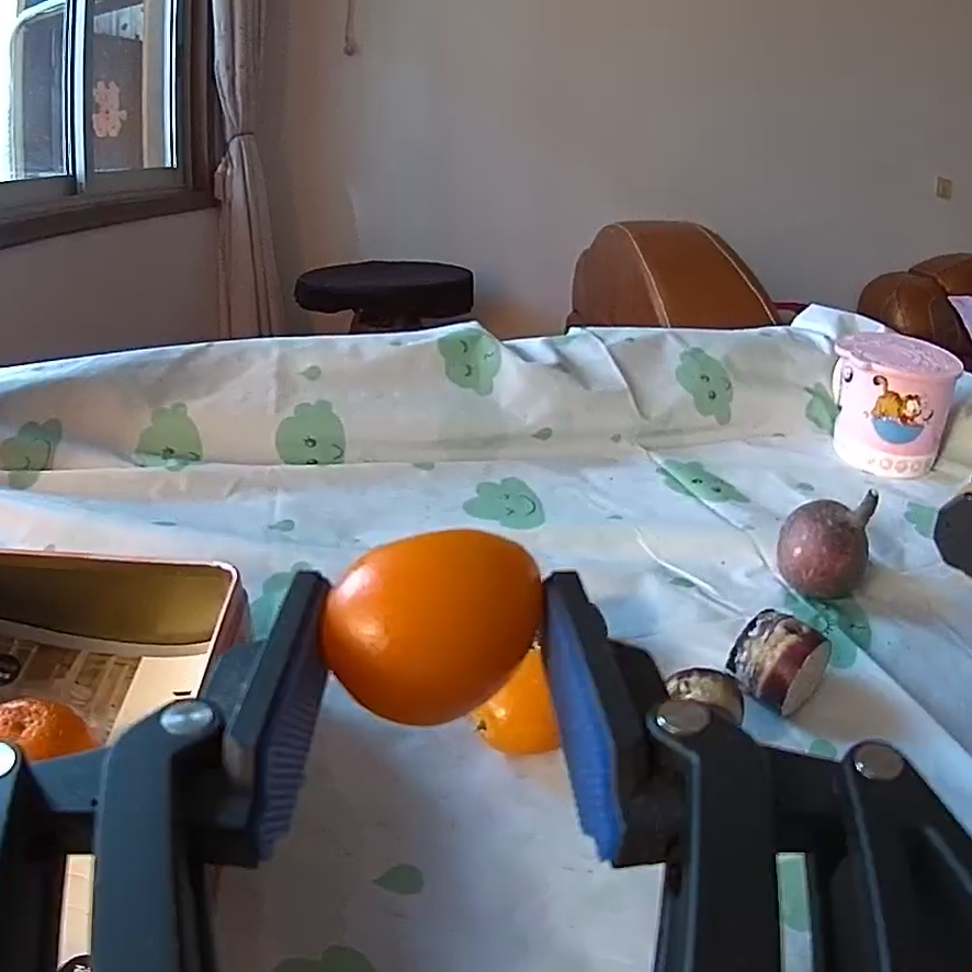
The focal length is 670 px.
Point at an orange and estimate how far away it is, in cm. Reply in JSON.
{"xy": [426, 628], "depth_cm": 10.0}
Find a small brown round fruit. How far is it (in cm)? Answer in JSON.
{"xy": [822, 543], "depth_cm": 26.3}
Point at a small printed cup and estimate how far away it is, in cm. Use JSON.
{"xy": [889, 380], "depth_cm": 37.7}
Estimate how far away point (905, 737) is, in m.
0.18
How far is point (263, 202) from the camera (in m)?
2.29
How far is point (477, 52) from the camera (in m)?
2.24
